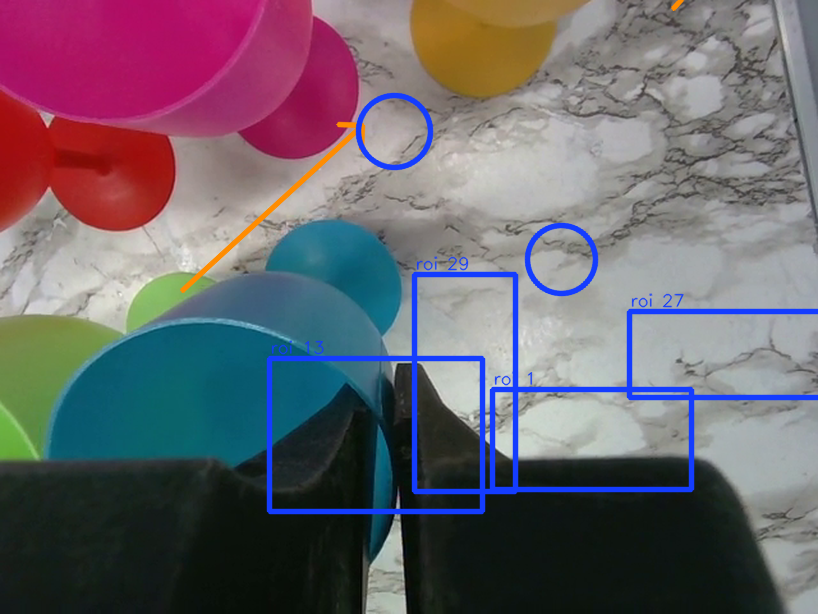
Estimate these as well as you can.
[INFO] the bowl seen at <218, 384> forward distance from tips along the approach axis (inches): 0.3
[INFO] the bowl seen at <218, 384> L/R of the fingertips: left
